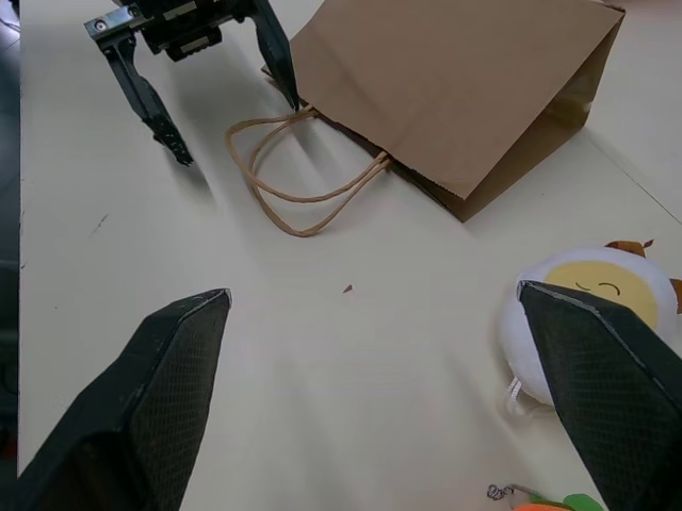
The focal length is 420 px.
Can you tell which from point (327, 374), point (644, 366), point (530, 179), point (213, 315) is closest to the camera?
point (644, 366)

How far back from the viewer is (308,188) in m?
0.261

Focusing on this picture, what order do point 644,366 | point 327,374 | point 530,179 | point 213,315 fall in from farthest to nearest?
1. point 530,179
2. point 327,374
3. point 213,315
4. point 644,366

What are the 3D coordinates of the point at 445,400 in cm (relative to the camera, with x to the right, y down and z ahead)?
(5.0, 6.6, 19.0)

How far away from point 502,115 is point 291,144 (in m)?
0.132

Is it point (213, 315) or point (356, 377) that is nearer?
point (213, 315)

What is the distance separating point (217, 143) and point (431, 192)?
14.2cm

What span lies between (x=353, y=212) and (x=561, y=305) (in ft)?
0.565

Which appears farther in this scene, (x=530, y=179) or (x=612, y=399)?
(x=530, y=179)

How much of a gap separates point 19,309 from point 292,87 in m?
0.189

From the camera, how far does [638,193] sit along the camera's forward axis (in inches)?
10.29

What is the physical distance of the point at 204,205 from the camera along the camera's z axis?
0.806ft

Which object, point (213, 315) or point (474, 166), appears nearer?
point (213, 315)

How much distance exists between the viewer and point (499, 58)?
24.9 cm

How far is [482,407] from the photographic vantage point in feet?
0.622

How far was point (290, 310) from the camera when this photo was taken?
8.26 inches

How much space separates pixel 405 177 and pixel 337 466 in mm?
173

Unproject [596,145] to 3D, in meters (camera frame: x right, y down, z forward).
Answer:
(0.177, -0.075, 0.282)

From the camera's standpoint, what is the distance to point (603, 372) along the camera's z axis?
7.1 centimetres

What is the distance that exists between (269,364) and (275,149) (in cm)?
14.7

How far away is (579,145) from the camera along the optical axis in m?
0.281

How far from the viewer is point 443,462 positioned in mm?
174

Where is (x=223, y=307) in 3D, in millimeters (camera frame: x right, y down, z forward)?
(-26, 12, 97)
